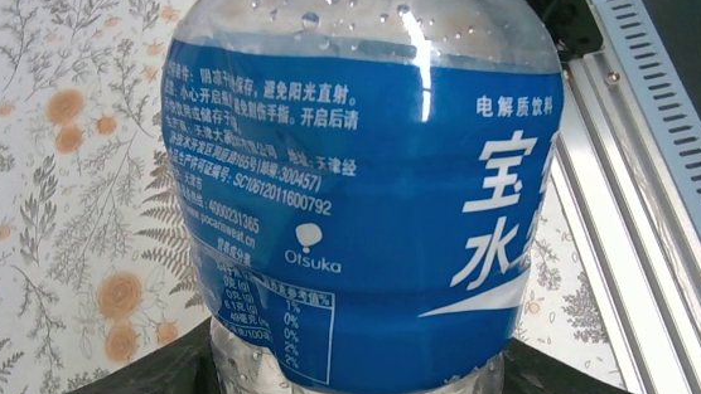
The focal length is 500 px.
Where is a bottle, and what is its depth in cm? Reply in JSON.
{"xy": [361, 98], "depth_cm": 5.7}
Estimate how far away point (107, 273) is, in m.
0.423
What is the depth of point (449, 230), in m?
0.066
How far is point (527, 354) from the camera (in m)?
0.099
